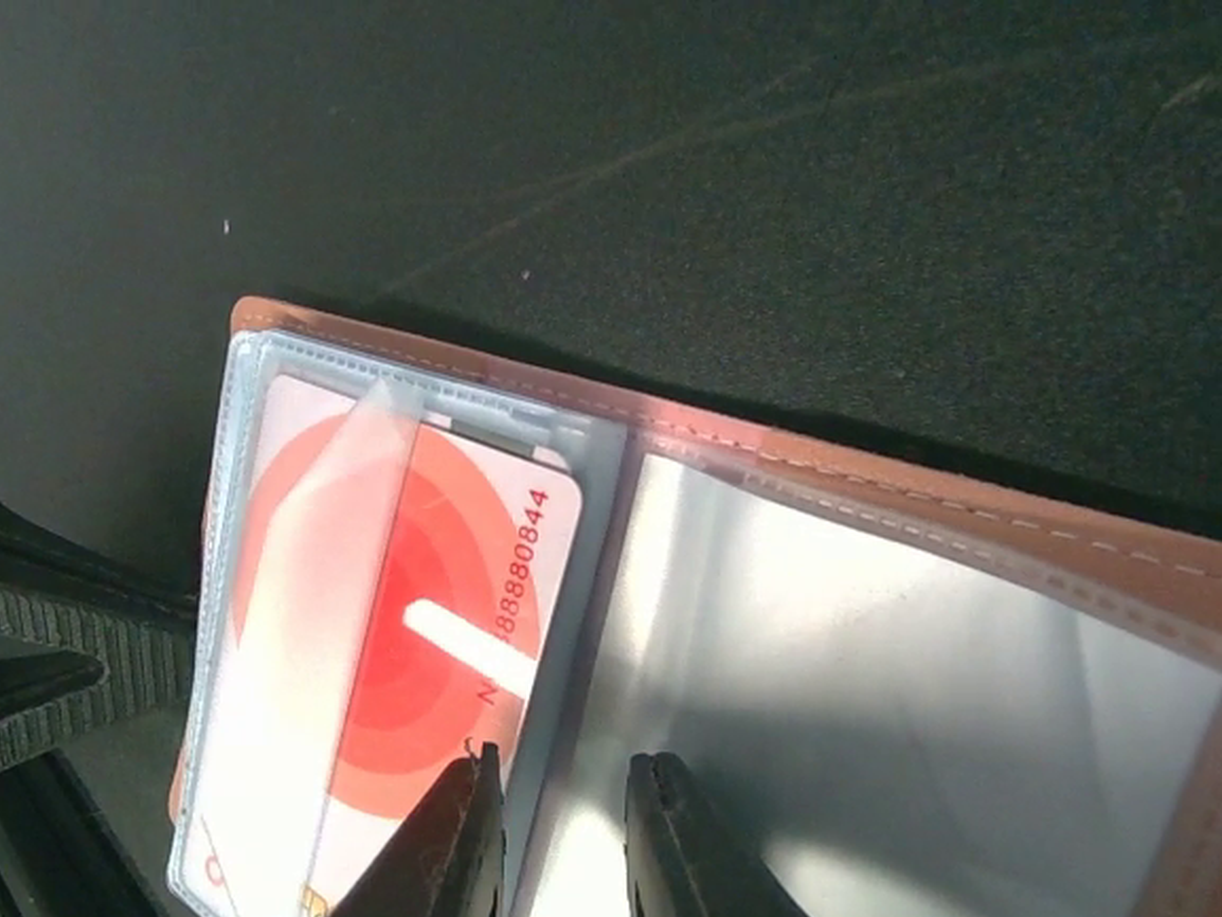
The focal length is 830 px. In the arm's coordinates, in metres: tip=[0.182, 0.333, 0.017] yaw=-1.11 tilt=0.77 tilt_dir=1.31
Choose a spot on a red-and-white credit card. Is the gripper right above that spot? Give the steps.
Red-and-white credit card: pixel (469, 577)
Spot straight below the gripper: (597, 785)
Error right in the image ≈ -0.012 m
Error up in the image ≈ 0.025 m
Image right, in the arm's axes = (cos(yaw), sin(yaw)) = (cos(-1.11), sin(-1.11)) = (0.445, -0.896)
Image up, in the arm's axes = (-sin(yaw), cos(yaw)) = (0.896, 0.445)
Move = error right × image right + error up × image up = -0.012 × (0.445, -0.896) + 0.025 × (0.896, 0.445) = (0.017, 0.022) m
Goal = tip + move = (0.182, 0.333) + (0.017, 0.022) = (0.199, 0.355) m
Distance to move = √(0.017² + 0.022²) = 0.028 m
Lined up (within 0.02 m)? 0.028 ≥ 0.02, so no
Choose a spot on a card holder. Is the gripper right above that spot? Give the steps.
Card holder: pixel (943, 682)
Spot straight below the gripper: (597, 785)
Error right in the image ≈ 0.039 m
Error up in the image ≈ 0.015 m
Image right, in the arm's axes = (cos(yaw), sin(yaw)) = (cos(-1.11), sin(-1.11)) = (0.445, -0.896)
Image up, in the arm's axes = (-sin(yaw), cos(yaw)) = (0.896, 0.445)
Move = error right × image right + error up × image up = 0.039 × (0.445, -0.896) + 0.015 × (0.896, 0.445) = (0.031, -0.028) m
Goal = tip + move = (0.182, 0.333) + (0.031, -0.028) = (0.213, 0.305) m
Distance to move = √(0.031² + (-0.028)²) = 0.042 m
Lined up (within 0.02 m)? 0.042 ≥ 0.02, so no
